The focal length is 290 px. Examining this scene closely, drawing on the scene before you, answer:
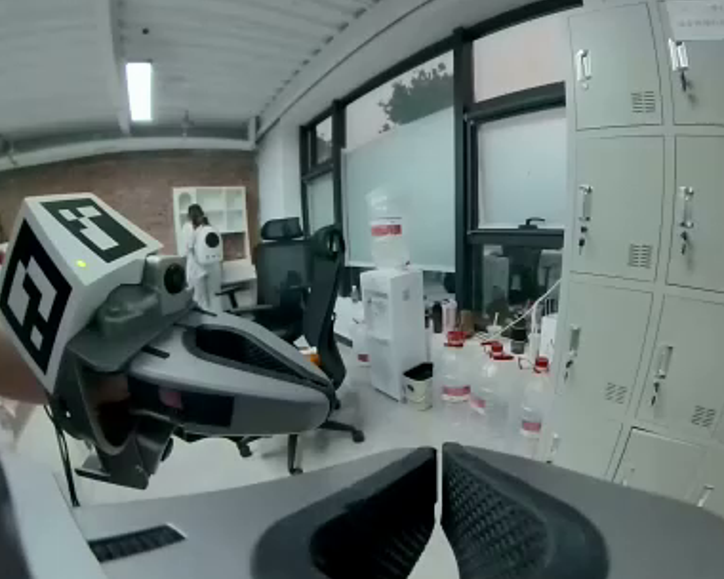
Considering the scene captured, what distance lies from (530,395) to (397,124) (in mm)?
2514

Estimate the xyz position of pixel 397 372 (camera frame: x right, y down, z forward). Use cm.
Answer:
(22.3, 55.6, 187.7)

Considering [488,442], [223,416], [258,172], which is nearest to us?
[223,416]

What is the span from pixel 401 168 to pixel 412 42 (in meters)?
1.108

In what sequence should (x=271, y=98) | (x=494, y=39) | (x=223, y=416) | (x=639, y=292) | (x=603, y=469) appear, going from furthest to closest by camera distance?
(x=271, y=98) → (x=494, y=39) → (x=603, y=469) → (x=639, y=292) → (x=223, y=416)

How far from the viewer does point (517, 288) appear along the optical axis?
1797 millimetres

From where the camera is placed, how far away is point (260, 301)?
233.9 centimetres

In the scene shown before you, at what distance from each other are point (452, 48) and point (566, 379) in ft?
8.173

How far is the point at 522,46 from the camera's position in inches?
55.66

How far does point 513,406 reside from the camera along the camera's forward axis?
4.151 feet

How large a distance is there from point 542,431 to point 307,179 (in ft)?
13.091

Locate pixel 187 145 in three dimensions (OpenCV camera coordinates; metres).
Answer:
(-2.643, -2.080, 3.942)

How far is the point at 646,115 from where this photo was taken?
50.3cm

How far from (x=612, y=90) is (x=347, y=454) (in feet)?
6.459

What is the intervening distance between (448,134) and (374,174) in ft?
3.291

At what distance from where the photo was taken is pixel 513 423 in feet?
4.159

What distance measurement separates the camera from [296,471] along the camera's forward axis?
1319mm

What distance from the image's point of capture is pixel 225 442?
5.498 feet

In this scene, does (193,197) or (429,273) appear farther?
(193,197)

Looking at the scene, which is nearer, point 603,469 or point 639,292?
point 639,292

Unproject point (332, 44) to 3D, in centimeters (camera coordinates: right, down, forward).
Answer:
(-41.7, -239.7, 244.8)

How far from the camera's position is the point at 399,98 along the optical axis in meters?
2.449

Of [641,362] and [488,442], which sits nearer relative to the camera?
[641,362]
